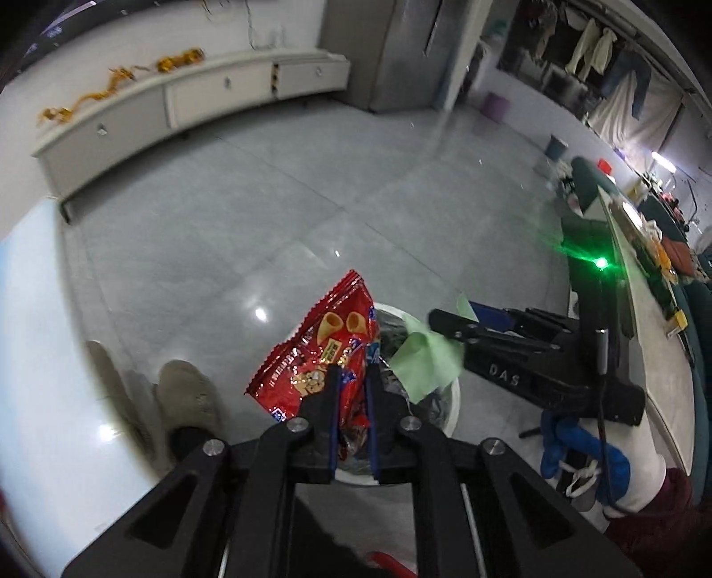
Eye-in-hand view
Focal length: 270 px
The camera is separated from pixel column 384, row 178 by 106.5 cm.
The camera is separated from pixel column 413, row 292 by 75.9 cm.
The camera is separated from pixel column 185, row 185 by 85.1 cm.
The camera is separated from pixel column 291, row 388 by 12.7 cm.
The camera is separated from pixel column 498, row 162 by 157.9 cm.
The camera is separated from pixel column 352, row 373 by 12.5 cm.
